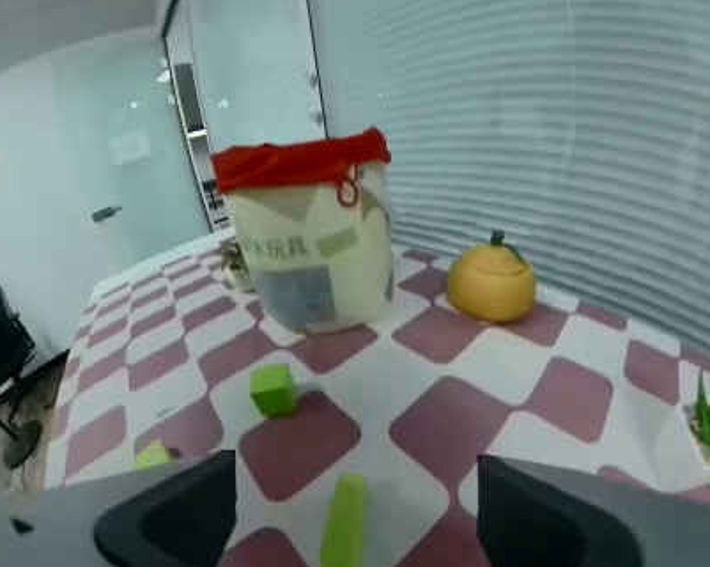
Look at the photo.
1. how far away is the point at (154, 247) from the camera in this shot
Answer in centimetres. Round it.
about 201 cm
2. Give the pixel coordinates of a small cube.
(271, 390)
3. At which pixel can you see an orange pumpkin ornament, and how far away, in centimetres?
(496, 282), 25 cm
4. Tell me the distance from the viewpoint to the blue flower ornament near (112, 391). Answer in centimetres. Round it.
not visible
